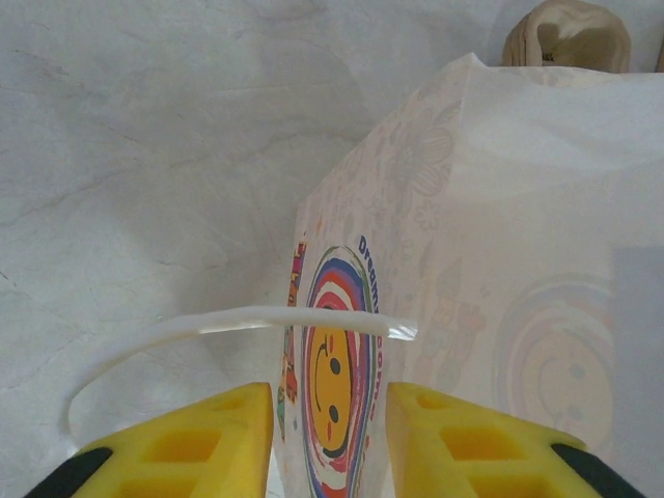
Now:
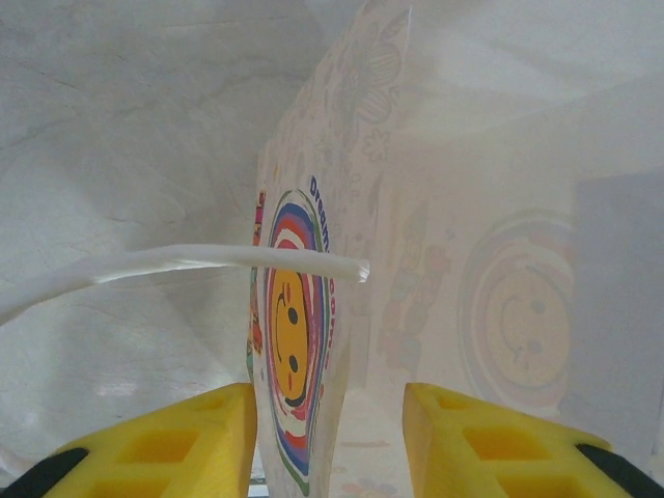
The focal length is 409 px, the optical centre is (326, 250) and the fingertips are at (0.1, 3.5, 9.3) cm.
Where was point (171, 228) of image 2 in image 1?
[213, 273]
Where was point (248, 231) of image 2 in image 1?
[285, 279]
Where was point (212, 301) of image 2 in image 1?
[246, 346]
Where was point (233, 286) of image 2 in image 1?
[268, 333]
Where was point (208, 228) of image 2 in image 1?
[248, 274]
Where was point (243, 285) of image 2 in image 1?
[277, 332]
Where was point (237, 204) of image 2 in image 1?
[276, 253]
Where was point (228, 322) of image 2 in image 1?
[261, 367]
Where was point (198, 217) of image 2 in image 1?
[239, 263]
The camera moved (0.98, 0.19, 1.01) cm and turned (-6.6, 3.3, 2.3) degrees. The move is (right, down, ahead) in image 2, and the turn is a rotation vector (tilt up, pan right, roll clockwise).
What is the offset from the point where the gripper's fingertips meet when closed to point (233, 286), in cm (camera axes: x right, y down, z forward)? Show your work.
Same point in image 1: (268, 333)
Lens distortion: small
Without the rotation = (268, 333) rotated by (6.6, -3.3, -2.3) degrees = (247, 288)
Disparity in x = 247 - 233 = 14 px
Pixels from centre = 247 - 326 = -79 px
Depth = (focal length × move right - pixels from centre × move ahead) / disparity = (409 × 0.98 - (-79) × 1.01) / 14 = (400.82 - (-79.79)) / 14 = 480.61 / 14 = 34.3 cm
Right of the camera = (x - centre x) × depth / focal length = (233 - 326) × 34.3 / 409 = -7.8 cm
Down from the camera = (y - centre y) × depth / focal length = (286 - 250) × 34.3 / 409 = 3.0 cm
From the fingertips = (right, down, depth) - fingertips = (-7.8, 3.0, 34.3) - (0.1, 3.5, 9.3) = (-7.9, -0.5, 25.0) cm
Would the fingertips close on that exact spot? no
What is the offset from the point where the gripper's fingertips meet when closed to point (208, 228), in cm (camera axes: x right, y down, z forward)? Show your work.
Same point in image 1: (248, 274)
Lens distortion: small, but the shift is too small to rely on once the turn is undone
Estimated depth ≈ 33.4 cm
Right of the camera = (x - centre x) × depth / focal length = (208 - 326) × 33.4 / 409 = -9.6 cm
Down from the camera = (y - centre y) × depth / focal length = (228 - 250) × 33.4 / 409 = -1.8 cm
From the fingertips = (right, down, depth) - fingertips = (-9.6, -1.8, 33.4) - (0.1, 3.5, 9.3) = (-9.7, -5.3, 24.1) cm
Would the fingertips close on that exact spot? no
